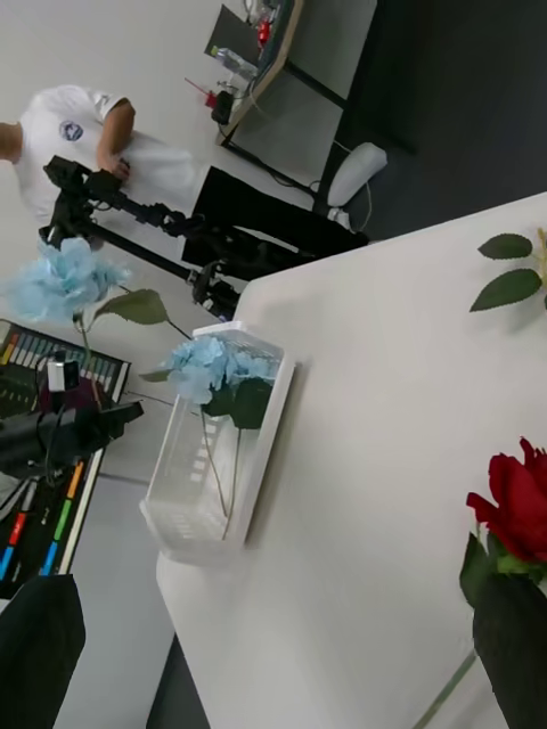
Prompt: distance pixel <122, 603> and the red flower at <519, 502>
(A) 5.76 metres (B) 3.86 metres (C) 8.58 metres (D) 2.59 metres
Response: D

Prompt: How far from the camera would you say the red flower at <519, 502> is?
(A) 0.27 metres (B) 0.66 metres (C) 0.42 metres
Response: A

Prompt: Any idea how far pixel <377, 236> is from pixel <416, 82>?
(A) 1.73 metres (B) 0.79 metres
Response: B

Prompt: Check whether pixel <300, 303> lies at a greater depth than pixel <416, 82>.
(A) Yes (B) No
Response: B

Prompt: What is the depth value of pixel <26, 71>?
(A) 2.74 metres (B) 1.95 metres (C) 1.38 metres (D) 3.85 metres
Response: B

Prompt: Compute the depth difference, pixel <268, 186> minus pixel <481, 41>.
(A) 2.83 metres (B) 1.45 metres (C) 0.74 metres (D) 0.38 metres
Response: C

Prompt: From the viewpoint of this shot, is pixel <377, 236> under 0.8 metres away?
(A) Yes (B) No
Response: B

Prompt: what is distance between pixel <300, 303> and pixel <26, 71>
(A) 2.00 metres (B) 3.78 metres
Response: A

